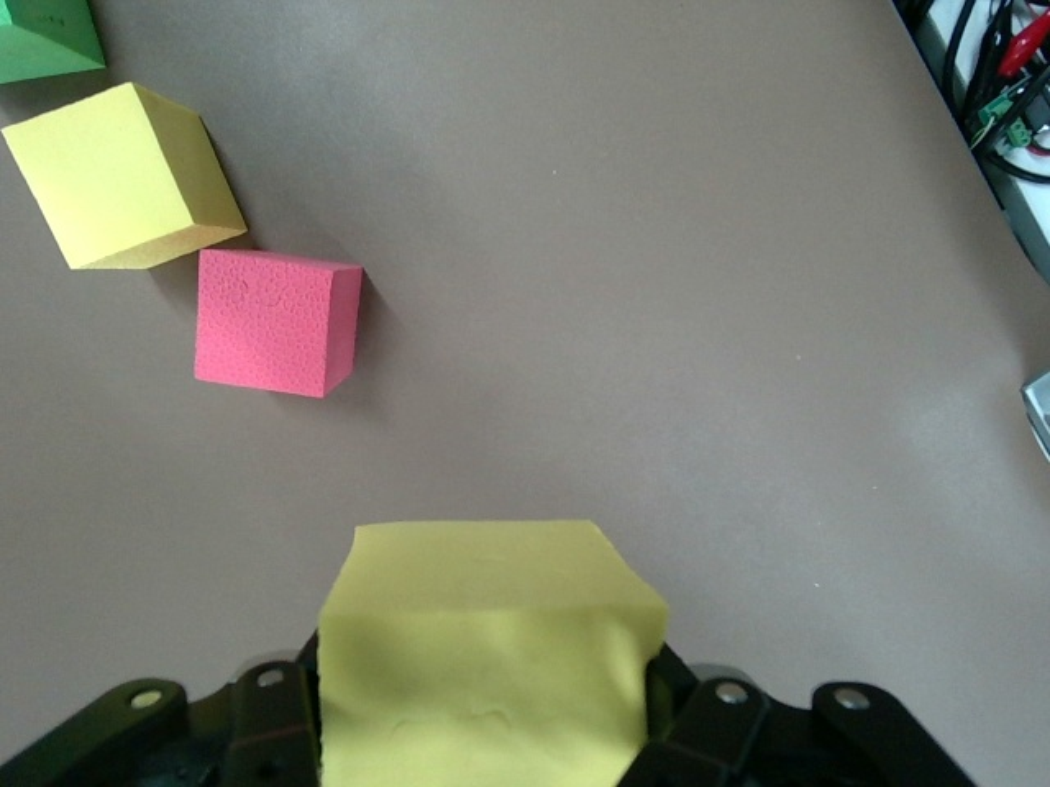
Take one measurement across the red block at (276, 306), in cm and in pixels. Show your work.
Real size ≈ 6.3 cm
Edge pixels: (267, 389), (282, 254)
Size in the image = √((282 − 267)² + (389 − 254)²) = 136 px
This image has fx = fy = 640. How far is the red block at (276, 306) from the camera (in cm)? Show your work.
Distance from the camera = focal length × real size / size in the image = 640 × 6.3 / 136 = 29.6 cm
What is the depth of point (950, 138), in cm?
34.5
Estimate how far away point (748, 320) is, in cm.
36.3
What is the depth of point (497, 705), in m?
0.113
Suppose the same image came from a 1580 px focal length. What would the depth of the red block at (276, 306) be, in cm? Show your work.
Distance from the camera = focal length × real size / size in the image = 1580 × 6.3 / 136 = 73.2 cm
